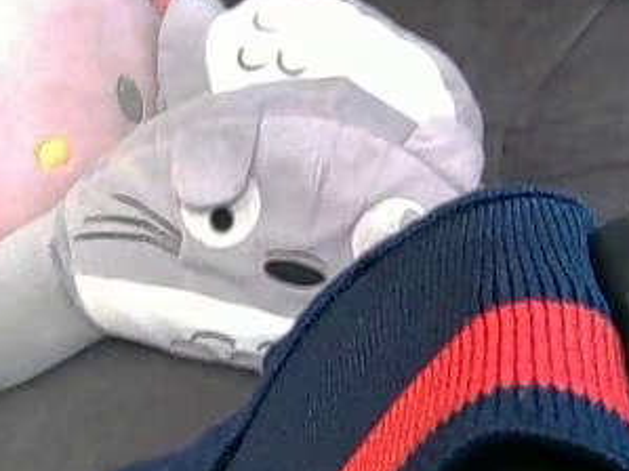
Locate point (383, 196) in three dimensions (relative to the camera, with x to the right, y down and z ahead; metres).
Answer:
(0.049, -0.027, 0.603)

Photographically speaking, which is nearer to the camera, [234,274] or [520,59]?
[234,274]

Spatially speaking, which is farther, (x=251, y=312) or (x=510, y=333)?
(x=251, y=312)

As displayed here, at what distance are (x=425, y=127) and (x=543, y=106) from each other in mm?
264

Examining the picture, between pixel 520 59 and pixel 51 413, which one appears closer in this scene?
pixel 51 413

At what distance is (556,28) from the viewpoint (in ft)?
2.78

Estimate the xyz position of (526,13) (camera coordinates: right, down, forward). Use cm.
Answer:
(21.5, -22.6, 85.8)

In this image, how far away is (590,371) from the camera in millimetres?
60

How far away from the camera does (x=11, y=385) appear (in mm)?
693

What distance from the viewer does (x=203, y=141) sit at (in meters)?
0.63

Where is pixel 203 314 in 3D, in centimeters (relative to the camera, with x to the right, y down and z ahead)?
(-8.2, 5.9, 65.2)

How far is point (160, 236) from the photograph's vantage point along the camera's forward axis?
64.4cm

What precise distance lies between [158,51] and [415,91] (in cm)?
26.5

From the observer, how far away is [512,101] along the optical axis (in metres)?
0.86

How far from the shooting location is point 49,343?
27.14 inches

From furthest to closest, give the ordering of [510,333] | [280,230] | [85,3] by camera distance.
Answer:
[85,3], [280,230], [510,333]

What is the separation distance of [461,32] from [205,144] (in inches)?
14.41

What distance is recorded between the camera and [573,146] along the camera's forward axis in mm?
845

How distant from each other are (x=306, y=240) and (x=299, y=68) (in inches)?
7.66

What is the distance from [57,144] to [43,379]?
7.46 inches

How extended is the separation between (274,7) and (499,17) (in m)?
0.24

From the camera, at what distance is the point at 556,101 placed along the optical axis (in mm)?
847

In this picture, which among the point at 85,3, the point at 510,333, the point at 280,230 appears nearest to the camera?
the point at 510,333
